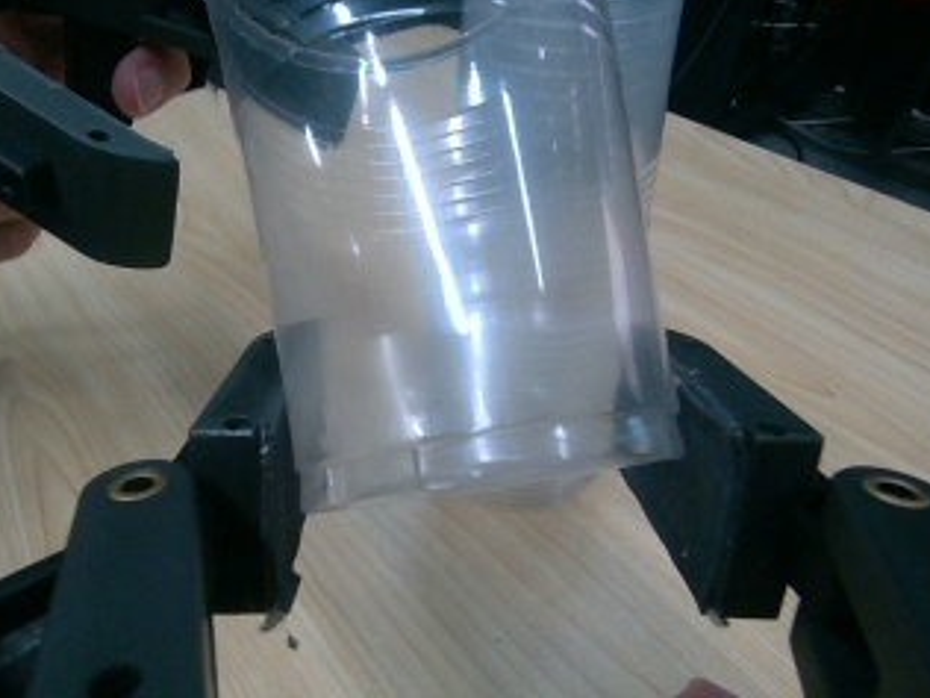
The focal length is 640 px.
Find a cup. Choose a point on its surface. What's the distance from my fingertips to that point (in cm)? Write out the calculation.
Where the fingertips would meet: at (458, 381), depth: about 11.2 cm
Cup: at (428, 113), depth: about 7.6 cm
Forward = object depth - fingertip depth = 7.6 - 11.2 = -3.6 cm
Right of the fingertips: about -0.6 cm
Down from the fingertips: about -3.4 cm
Total distance = sqrt(forward^2 + right^2 + down^2) = sqrt((-3.6)^2 + (-0.6)^2 + (-3.4)^2) = 5.0 cm
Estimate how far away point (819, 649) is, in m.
0.069
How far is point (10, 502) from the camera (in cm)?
25.0
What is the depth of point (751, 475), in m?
0.074
